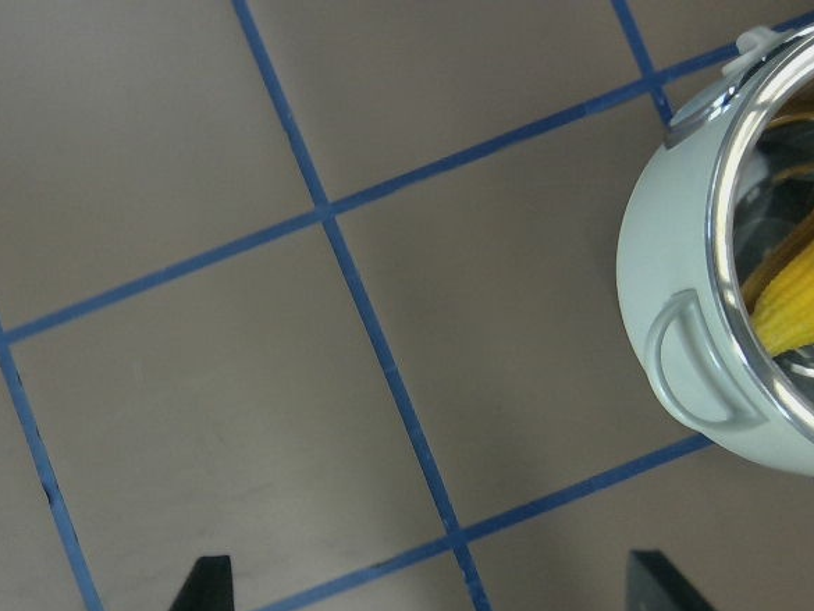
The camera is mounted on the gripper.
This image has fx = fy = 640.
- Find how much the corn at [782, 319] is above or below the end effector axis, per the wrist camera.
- Moving 4.6 cm up aligns it.
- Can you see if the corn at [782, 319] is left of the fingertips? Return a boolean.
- false
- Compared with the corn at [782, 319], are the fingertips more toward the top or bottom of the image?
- The fingertips are nearer the bottom of the image than the corn at [782, 319].
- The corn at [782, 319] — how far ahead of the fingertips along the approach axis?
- 19.5 cm more.
